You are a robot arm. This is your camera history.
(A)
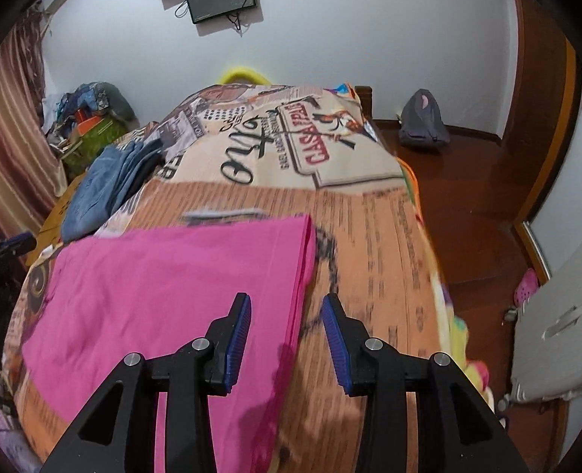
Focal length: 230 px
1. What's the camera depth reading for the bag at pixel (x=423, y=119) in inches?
It's about 42.6 inches away.
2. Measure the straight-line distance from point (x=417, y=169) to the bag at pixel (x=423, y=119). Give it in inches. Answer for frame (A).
Just about 13.2 inches.
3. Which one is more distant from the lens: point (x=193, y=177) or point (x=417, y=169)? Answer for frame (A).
Looks like point (x=417, y=169).
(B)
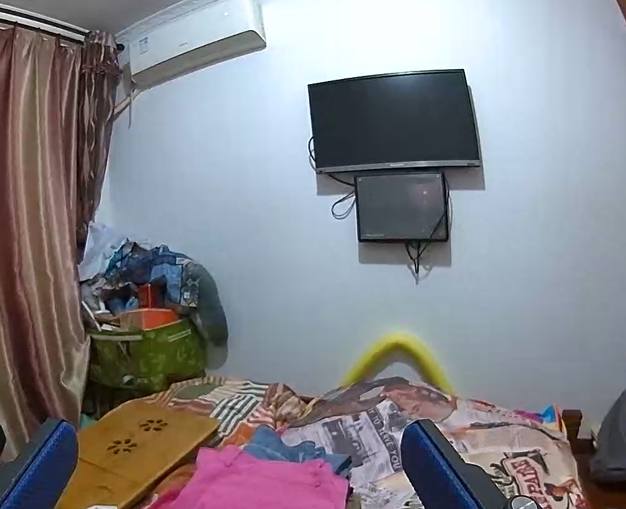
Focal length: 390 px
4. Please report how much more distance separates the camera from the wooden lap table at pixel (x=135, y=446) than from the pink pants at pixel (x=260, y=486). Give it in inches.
Around 11.4 inches, I think.
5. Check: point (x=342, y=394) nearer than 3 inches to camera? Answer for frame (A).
no
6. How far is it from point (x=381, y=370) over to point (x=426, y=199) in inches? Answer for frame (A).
My estimate is 44.8 inches.
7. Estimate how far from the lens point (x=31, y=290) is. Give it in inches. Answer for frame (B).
Point (x=31, y=290) sits about 56.2 inches away.
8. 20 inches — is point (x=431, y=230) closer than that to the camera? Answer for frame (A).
no
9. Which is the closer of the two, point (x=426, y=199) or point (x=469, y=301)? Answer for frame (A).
Closer: point (x=469, y=301)
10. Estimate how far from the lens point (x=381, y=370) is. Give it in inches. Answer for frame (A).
Roughly 2.2 inches.
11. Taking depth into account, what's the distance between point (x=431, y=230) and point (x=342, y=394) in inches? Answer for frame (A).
Roughly 36.8 inches.
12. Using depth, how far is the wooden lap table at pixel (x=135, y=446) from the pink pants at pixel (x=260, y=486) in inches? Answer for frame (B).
Just about 18.7 inches.
